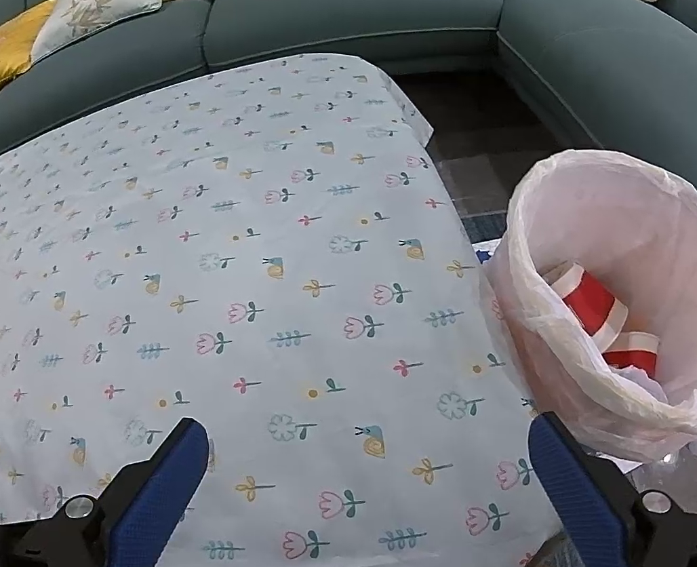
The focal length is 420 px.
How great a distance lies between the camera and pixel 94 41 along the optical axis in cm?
78.5

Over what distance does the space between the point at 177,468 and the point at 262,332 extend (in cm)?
17.6

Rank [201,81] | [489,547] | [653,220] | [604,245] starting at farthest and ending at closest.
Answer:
[201,81] > [604,245] > [653,220] > [489,547]

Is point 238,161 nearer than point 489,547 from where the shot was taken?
No

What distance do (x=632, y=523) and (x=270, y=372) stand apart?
0.717 ft

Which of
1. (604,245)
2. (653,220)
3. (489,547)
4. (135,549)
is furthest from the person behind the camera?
(604,245)

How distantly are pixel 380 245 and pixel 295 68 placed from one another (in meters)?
0.31

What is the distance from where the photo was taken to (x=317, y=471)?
0.701ft

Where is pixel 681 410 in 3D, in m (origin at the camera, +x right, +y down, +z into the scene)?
(0.195, 0.073, 0.180)

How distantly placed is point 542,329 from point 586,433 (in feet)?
0.30

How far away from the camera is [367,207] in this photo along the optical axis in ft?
1.05

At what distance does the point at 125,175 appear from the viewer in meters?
0.38

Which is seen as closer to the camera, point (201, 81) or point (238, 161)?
point (238, 161)

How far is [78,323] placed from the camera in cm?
28.0

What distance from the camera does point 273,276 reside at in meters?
0.29

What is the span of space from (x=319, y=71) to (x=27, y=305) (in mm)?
407

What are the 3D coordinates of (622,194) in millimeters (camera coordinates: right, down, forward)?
(257, -86, 327)

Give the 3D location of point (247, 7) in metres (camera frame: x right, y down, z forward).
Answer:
(-0.235, -0.632, 0.788)

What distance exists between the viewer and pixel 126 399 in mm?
243

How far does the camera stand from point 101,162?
0.40 meters

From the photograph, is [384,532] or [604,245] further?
[604,245]

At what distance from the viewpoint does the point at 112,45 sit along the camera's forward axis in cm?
76.6

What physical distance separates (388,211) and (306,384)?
0.15 metres
